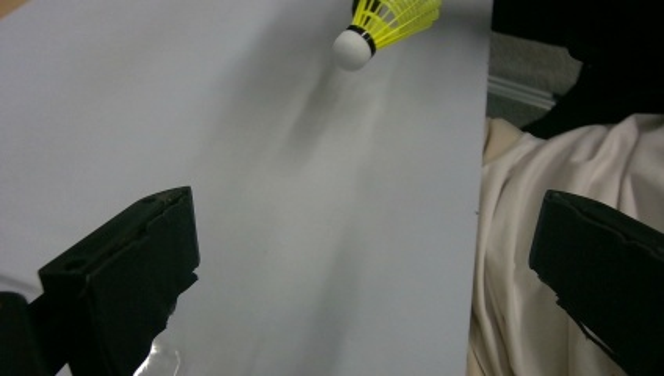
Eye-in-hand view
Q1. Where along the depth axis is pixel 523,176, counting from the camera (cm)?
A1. About 32.9 centimeters.

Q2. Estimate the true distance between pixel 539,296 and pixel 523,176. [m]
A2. About 0.121 meters.

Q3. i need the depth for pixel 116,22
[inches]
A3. About 14.2 inches.

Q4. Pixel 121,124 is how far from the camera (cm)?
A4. About 28.8 centimeters.

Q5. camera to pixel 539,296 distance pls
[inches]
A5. About 10.2 inches.

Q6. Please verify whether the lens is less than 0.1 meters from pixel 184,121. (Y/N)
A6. N.

